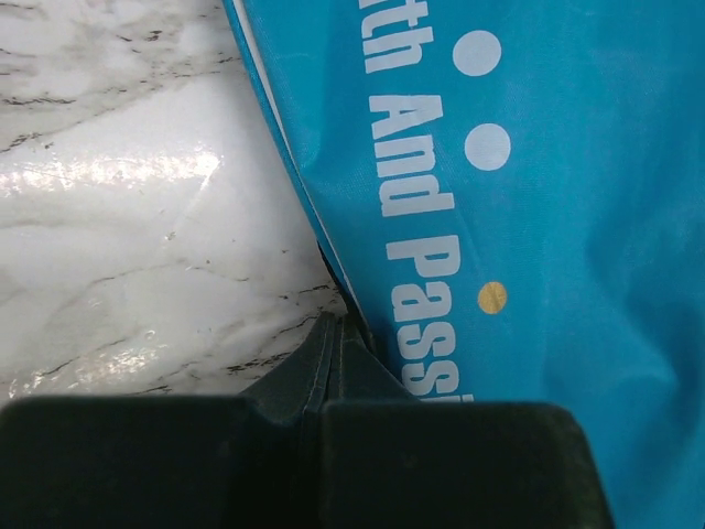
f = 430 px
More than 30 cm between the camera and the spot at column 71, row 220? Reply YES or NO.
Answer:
NO
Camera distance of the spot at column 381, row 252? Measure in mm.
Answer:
The camera is 117 mm from the spot at column 381, row 252.
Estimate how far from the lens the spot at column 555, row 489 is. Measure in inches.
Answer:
It's roughly 1.2 in from the lens.
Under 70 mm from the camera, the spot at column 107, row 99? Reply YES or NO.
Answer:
NO
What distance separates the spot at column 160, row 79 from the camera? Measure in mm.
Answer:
Its depth is about 132 mm.
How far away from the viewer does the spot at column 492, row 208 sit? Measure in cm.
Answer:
Its depth is about 11.3 cm.
